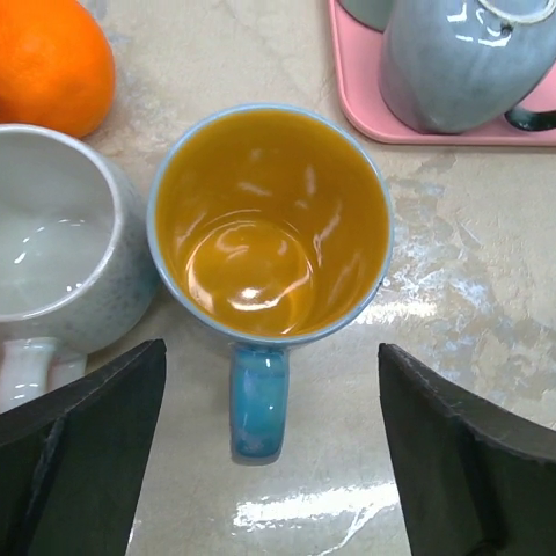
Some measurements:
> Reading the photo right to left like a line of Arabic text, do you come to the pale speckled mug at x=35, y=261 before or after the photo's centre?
after
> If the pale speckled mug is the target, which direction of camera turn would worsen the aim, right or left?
right
